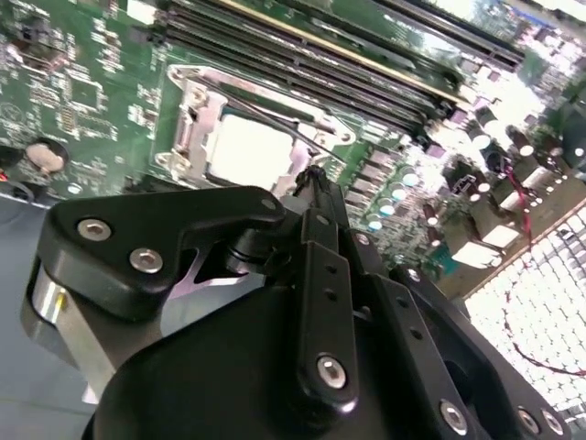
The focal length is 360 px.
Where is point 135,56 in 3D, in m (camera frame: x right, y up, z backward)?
(-0.077, 0.079, -0.177)

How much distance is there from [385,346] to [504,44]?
152mm

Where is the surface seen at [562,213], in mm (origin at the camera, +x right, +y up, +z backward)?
(143, 2, -190)

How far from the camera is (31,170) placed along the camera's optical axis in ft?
0.76

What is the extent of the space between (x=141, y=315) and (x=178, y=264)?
0.01 meters

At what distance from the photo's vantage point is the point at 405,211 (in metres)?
0.24

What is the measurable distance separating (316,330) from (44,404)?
17.2 cm

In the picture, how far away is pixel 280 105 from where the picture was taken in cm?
18.9

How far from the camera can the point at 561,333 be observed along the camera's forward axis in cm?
16.8

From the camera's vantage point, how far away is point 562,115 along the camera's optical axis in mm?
188

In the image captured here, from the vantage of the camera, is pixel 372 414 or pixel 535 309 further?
pixel 535 309

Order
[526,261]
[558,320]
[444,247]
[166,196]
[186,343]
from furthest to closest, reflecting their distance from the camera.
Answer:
[444,247]
[526,261]
[558,320]
[166,196]
[186,343]

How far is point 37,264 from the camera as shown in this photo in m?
0.08

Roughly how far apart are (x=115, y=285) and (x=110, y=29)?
0.499 ft

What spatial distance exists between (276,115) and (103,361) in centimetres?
14.9

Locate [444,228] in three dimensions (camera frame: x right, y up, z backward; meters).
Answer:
(0.103, -0.008, -0.243)

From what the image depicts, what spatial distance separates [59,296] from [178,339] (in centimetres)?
2.9

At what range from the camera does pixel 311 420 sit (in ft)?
0.20

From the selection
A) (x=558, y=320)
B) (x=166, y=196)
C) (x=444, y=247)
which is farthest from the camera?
(x=444, y=247)

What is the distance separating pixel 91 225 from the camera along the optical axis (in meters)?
0.07

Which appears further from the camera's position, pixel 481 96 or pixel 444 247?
pixel 444 247

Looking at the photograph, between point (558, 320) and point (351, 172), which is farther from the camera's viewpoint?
point (351, 172)

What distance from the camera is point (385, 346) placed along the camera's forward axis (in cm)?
8.4
